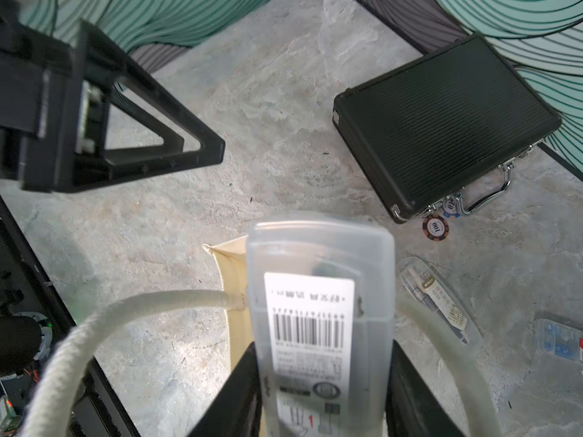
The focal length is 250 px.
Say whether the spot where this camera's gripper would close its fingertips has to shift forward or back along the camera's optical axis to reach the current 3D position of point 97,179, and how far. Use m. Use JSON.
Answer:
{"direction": "forward", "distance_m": 0.027}

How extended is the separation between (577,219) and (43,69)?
631 mm

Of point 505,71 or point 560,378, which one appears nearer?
point 560,378

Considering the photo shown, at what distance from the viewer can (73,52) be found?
11.0cm

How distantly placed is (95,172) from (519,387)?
1.604 feet

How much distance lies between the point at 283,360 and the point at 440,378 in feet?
1.133

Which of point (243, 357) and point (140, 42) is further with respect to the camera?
point (140, 42)

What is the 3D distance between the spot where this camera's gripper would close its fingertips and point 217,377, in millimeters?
290

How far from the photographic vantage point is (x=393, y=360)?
0.232 ft

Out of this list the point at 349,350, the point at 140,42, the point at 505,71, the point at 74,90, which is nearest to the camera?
the point at 349,350

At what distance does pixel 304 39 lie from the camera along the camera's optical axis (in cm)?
49.6

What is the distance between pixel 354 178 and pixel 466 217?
18.9 centimetres

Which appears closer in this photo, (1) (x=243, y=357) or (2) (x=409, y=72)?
(1) (x=243, y=357)

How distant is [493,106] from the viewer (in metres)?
0.350

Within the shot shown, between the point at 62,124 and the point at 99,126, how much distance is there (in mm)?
12

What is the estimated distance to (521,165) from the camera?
0.386 meters

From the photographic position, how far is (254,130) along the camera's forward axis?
17.10 inches

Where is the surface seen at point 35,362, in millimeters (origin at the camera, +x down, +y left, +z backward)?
(160, 302, -330)

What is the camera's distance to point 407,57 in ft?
1.530

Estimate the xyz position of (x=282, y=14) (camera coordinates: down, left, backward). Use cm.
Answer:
(-40.2, 1.7, -52.0)

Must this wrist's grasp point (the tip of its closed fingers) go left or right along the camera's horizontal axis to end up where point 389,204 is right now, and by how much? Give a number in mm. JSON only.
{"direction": "right", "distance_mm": 137}

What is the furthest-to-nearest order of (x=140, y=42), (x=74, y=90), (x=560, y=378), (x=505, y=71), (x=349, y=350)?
(x=140, y=42) → (x=505, y=71) → (x=560, y=378) → (x=74, y=90) → (x=349, y=350)

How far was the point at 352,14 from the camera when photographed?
20.11 inches

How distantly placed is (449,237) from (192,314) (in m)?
0.392

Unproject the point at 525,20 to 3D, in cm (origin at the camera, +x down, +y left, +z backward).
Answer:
(-29.1, -37.0, -34.5)

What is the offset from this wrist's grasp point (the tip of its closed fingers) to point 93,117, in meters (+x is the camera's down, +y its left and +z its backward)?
(-0.091, 0.098, -0.023)

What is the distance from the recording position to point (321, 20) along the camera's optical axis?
51.0cm
